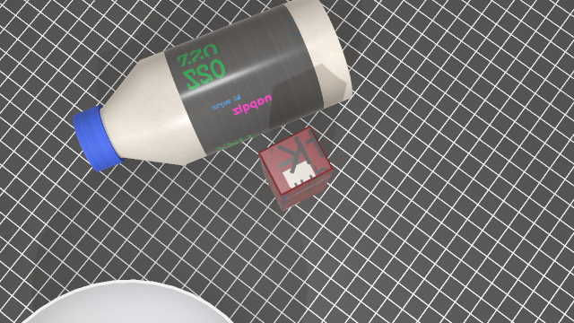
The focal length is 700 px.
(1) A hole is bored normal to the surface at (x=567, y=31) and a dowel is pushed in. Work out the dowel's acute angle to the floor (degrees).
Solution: 90
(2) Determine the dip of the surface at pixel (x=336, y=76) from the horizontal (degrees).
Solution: 46
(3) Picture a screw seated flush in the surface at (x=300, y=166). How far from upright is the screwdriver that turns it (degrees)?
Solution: 0
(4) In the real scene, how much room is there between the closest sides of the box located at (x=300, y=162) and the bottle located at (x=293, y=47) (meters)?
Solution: 0.015
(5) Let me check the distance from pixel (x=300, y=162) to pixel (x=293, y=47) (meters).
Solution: 0.063
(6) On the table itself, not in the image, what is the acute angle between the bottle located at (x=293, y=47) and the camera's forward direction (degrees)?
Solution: 69
